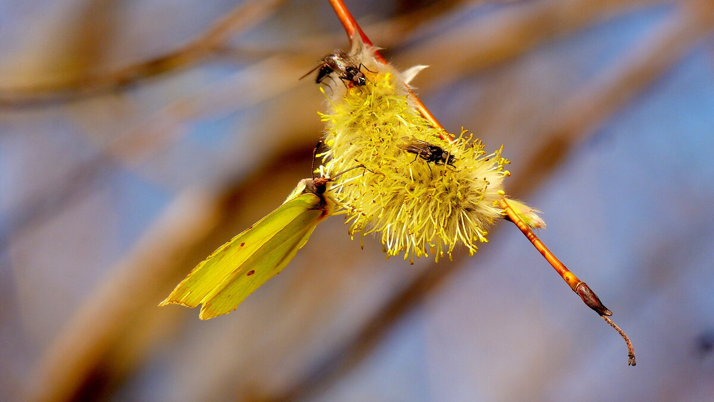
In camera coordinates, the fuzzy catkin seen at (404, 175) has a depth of 73 mm.
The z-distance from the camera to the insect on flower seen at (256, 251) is 77 mm.
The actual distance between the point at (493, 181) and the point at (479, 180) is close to 2 mm.
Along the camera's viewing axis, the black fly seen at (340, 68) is 73 mm out.
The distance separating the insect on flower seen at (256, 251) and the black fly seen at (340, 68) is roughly 30 mm.
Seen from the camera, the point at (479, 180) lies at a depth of 75 mm.
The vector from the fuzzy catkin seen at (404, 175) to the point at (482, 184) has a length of 12 mm.
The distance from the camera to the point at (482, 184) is 74 mm.
